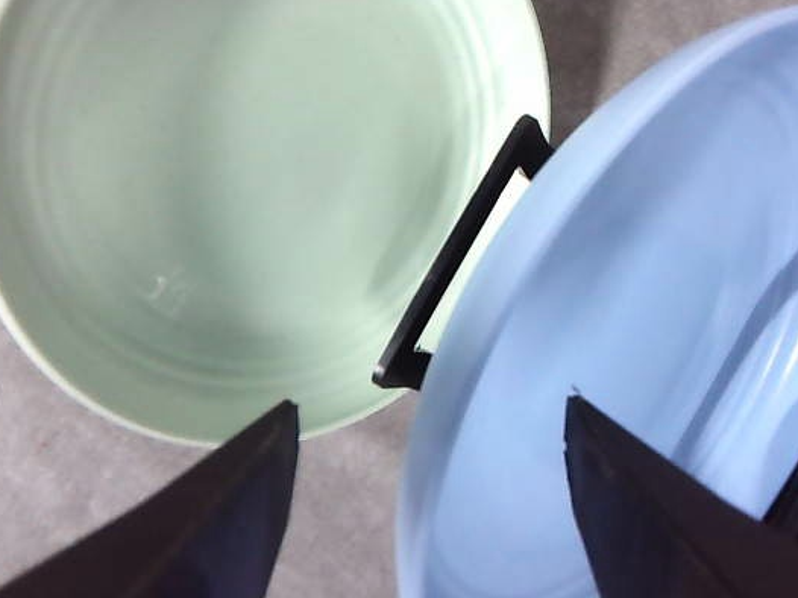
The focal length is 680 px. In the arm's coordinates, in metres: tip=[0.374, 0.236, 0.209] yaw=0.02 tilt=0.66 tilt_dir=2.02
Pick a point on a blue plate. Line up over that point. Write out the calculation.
Blue plate: at (683, 270)
Where the gripper would land: (433, 421)
Error right in the image ~ 0.049 m
Error up in the image ~ 0.041 m
Image right, in the arm's axes = (cos(yaw), sin(yaw)) = (cos(0.02), sin(0.02)) = (1.000, 0.020)
Image up, in the arm's axes = (-sin(yaw), cos(yaw)) = (-0.020, 1.000)
Move = error right * image right + error up * image up = 0.049 * (1.000, 0.020) + 0.041 * (-0.020, 1.000) = (0.048, 0.042) m
New position = tip + move = (0.374, 0.236) + (0.048, 0.042) = (0.422, 0.278) m
Length of the move = sqrt(0.048**2 + 0.042**2) = 0.064 m
Lined up to begin with (within 0.02 m)? 0.064 >= 0.02, so no
